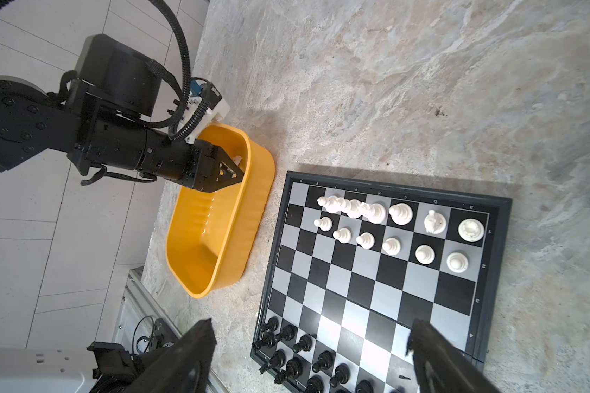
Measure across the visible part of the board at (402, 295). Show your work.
Actual size ≈ 25.4 cm
Endpoints: (265, 278), (492, 306)
Size in the image = sqrt((492 - 265)^2 + (306 - 278)^2) = 229 px
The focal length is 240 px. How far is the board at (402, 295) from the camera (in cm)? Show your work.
Depth = focal length * actual size / size in the image = 240 * 25.4 / 229 = 26.6 cm
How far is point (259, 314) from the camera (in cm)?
33.2
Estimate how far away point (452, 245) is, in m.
0.212
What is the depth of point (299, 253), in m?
0.307
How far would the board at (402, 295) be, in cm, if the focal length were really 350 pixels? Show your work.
Depth = focal length * actual size / size in the image = 350 * 25.4 / 229 = 38.8 cm
